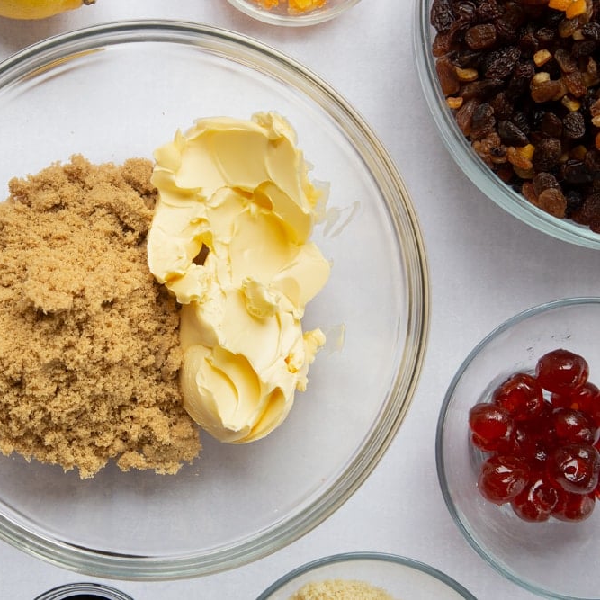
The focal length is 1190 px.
Query: I'm curious how wide the red cherry at 561,371 is. (Unit: m)
Result: 0.024
Query: What depth would a depth sensor at the camera report for the pile of brown sugar at 67,325 in m?
Result: 0.463
